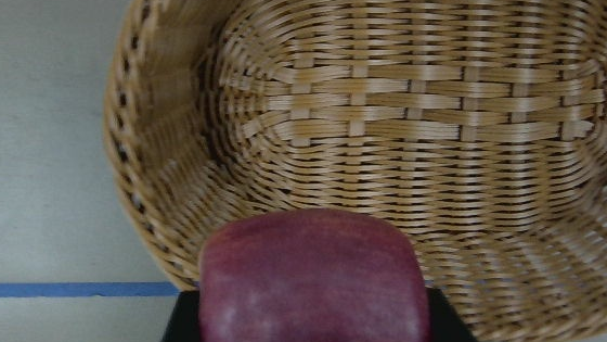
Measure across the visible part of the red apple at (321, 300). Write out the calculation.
Actual span ~ 5.8 cm
Endpoints: (201, 300), (426, 300)
Span in pixels = 426 - 201 = 225 px
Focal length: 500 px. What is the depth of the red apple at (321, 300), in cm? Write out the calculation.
Distance from the camera = focal length * actual span / span in pixels = 500 * 5.8 / 225 = 12.9 cm
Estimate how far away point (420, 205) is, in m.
0.305
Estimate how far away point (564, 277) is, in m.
0.291
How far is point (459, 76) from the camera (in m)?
0.294
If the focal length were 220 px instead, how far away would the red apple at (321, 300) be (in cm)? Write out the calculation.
Distance from the camera = focal length * actual span / span in pixels = 220 * 5.8 / 225 = 5.7 cm
